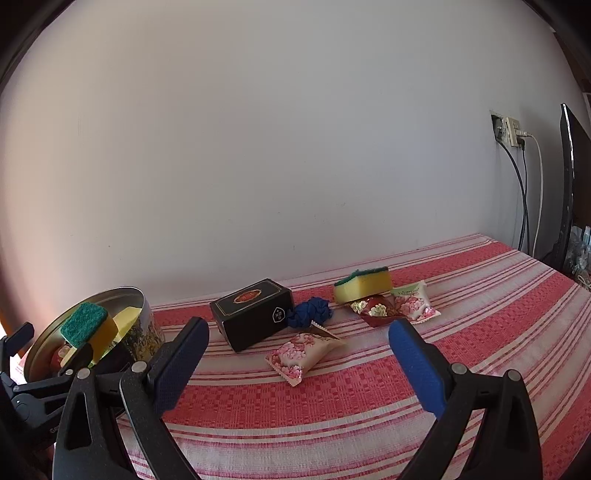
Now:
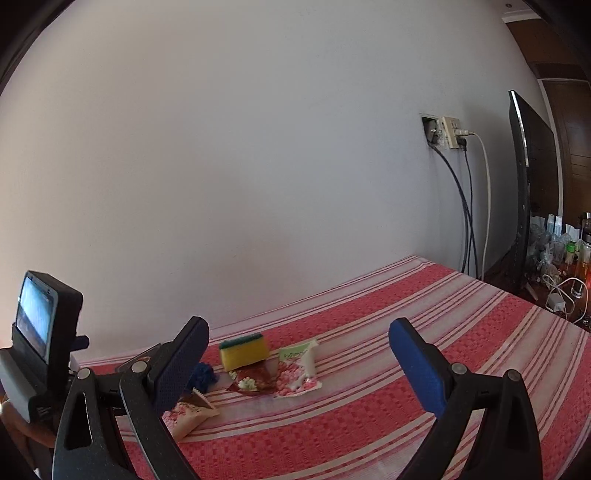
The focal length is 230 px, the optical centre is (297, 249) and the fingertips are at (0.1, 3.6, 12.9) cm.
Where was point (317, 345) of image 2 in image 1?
[426, 285]
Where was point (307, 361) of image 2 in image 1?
[424, 295]
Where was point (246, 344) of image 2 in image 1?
[376, 274]
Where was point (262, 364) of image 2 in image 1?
[383, 297]
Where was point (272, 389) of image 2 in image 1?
[401, 315]
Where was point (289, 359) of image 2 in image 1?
[405, 294]
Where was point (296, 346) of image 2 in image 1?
[403, 287]
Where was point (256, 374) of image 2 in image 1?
[385, 303]
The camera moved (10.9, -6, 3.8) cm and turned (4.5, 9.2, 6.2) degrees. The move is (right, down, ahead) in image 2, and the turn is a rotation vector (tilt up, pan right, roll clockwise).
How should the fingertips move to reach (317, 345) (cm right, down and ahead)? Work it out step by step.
Same point in image 1: (426, 285)
Lens distortion: too large to triangulate
Depth by eye ≈ 25.7 cm
Right of the camera ≈ 2.4 cm
Down from the camera ≈ 11.4 cm
Offset = (right, down, depth) - fingertips = (2.4, 11.4, 25.7) - (0.1, 3.6, 12.9) = (2.3, 7.8, 12.8) cm
Between the fingers? no
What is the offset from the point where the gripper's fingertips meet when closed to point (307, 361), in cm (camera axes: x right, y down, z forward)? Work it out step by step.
Same point in image 1: (424, 295)
Lens distortion: too large to triangulate
Depth by eye ≈ 23.2 cm
Right of the camera ≈ 1.1 cm
Down from the camera ≈ 12.4 cm
Offset = (right, down, depth) - fingertips = (1.1, 12.4, 23.2) - (0.1, 3.6, 12.9) = (1.0, 8.8, 10.3) cm
Between the fingers? no
